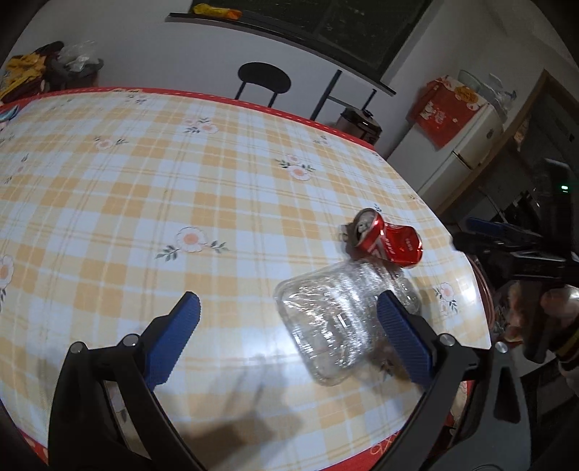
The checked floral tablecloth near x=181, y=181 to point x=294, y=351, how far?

~22.4 cm.

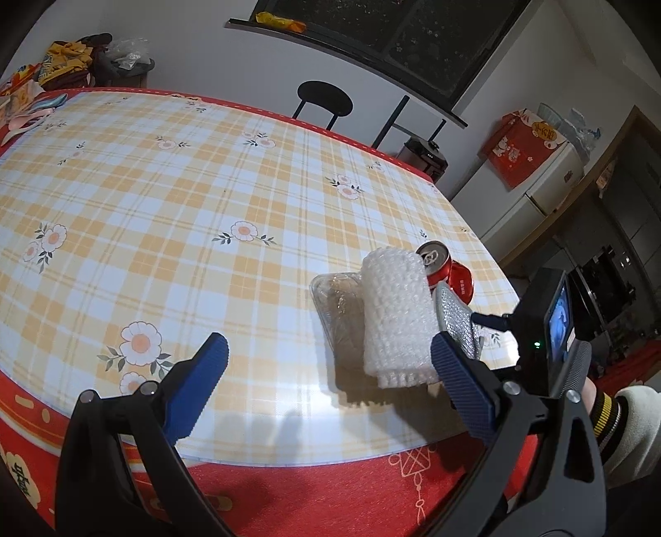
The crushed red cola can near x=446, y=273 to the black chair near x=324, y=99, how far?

~93.9 cm.

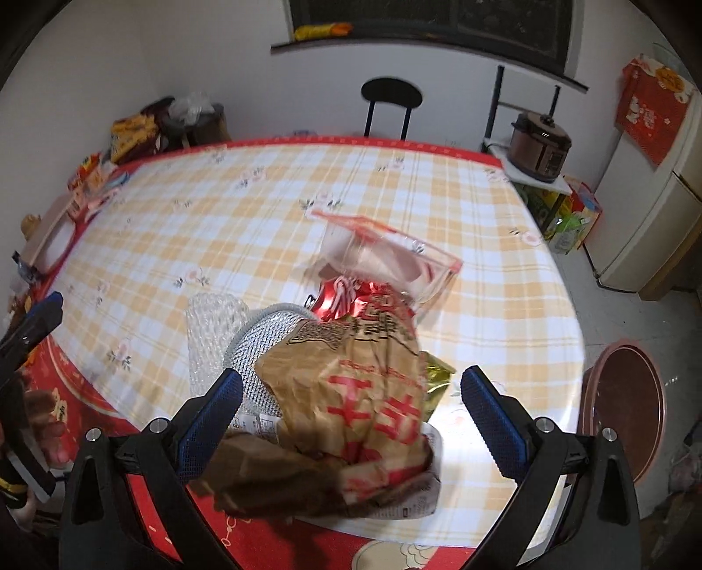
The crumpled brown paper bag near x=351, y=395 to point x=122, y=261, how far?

~53.3 cm.

